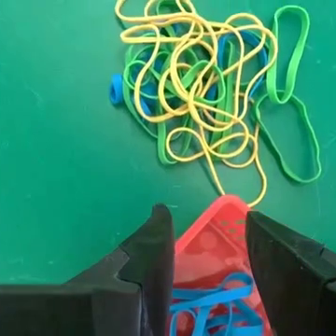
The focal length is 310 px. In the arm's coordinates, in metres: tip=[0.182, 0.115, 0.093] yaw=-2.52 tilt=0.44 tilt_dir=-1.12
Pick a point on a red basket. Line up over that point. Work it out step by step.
Red basket: at (214, 245)
Where the gripper would land: (187, 207)
Gap right in the image ≈ 0.018 m
Gap up in the image ≈ -0.024 m
Image right, in the arm's axes = (cos(yaw), sin(yaw)) = (cos(-2.52), sin(-2.52)) = (-0.813, -0.582)
Image up, in the arm's axes = (-sin(yaw), cos(yaw)) = (0.582, -0.813)
Move = gap right · image right + gap up · image up = 0.018 · (-0.813, -0.582) + (-0.024) · (0.582, -0.813) = (-0.029, 0.009) m
Goal = tip + move = (0.182, 0.115) + (-0.029, 0.009) = (0.153, 0.124) m
Length of the move = √((-0.029)² + 0.009²) = 0.030 m
Lined up already (within 0.02 m)? 0.030 ≥ 0.02, so no
